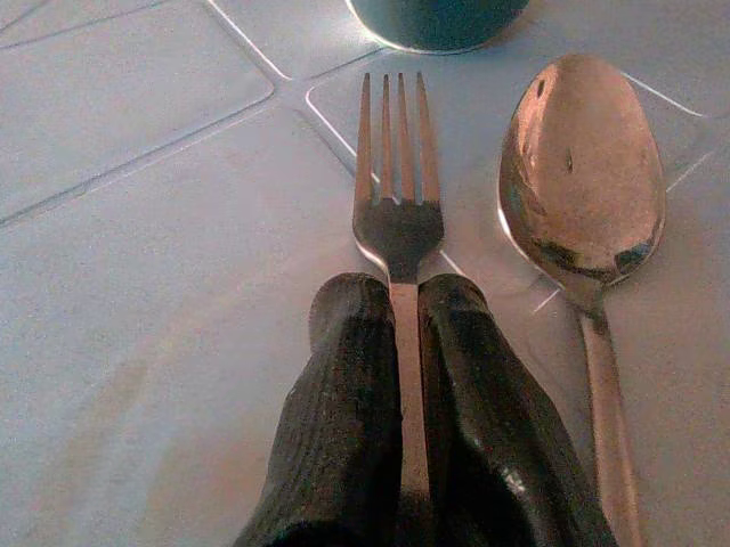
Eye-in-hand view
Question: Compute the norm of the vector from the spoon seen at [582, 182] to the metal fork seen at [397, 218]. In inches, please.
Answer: That's roughly 1.8 inches.

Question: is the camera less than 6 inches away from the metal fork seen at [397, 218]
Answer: Yes

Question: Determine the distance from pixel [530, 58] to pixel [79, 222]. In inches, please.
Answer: approx 6.1 inches

